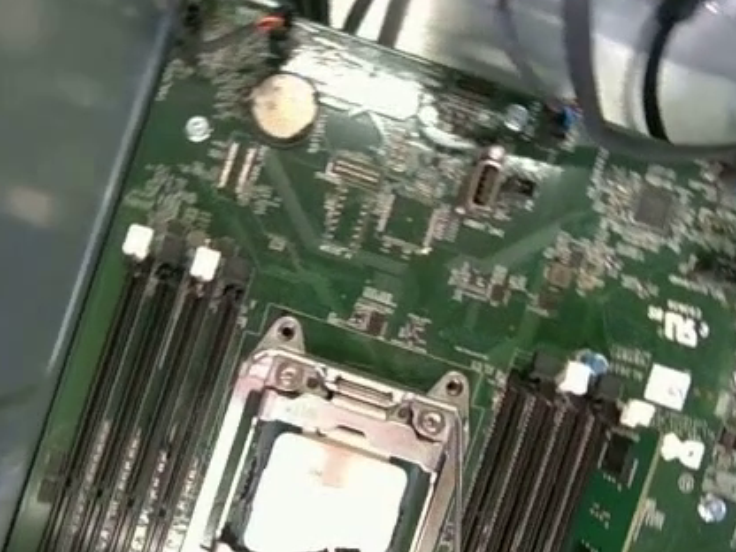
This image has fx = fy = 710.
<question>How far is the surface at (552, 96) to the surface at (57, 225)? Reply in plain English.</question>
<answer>The distance is about 16.5 centimetres.</answer>
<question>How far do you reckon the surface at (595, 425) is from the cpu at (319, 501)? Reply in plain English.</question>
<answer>Close to 8.9 centimetres.</answer>
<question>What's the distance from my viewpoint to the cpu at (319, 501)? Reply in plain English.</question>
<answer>Approximately 21.0 centimetres.</answer>
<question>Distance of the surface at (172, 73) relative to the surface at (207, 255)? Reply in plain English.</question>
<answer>I'd say 6.3 centimetres.</answer>
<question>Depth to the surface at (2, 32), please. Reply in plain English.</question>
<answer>Its depth is about 11.9 centimetres.</answer>
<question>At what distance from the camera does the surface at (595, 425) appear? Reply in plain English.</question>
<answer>22.5 centimetres or so.</answer>
